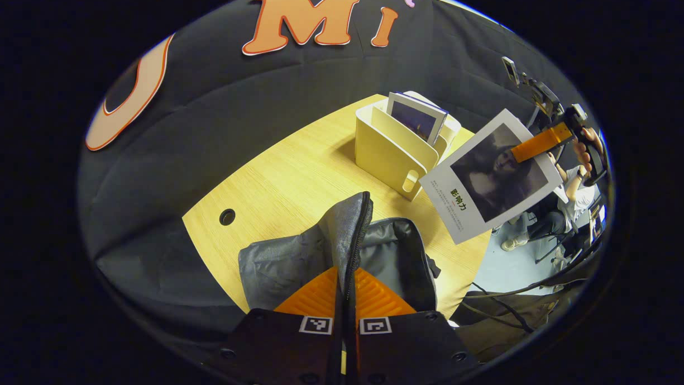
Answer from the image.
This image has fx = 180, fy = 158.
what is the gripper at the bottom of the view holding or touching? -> it's gripping the dark grey fabric flap of the bag.
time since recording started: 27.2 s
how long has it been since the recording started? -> 27.2 seconds
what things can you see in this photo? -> there's a wooden table with an open grey bag and a cream book holder, a book with a portrait on its cover, a dark curtain and some big letters.
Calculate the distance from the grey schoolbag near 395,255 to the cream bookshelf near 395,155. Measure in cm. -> 26.7 centimetres.
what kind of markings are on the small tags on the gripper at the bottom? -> black and white square markers
